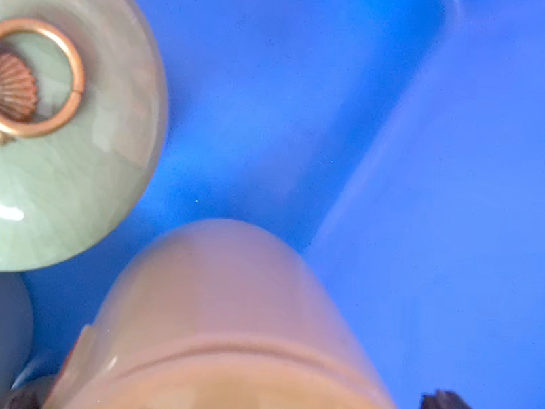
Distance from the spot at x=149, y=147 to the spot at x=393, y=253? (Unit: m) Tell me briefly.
approx 0.11 m
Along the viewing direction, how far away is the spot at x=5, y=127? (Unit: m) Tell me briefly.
Its depth is about 0.09 m.
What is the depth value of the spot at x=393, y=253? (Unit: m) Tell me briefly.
The depth is 0.18 m.
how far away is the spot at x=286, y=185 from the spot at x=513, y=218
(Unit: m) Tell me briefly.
About 0.10 m.
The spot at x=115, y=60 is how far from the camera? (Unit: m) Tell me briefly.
Close to 0.10 m.
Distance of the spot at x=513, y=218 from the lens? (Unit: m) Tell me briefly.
0.14 m from the camera.
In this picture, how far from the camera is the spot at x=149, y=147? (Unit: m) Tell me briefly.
About 0.11 m.
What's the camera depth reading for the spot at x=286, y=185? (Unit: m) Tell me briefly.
Approximately 0.21 m.
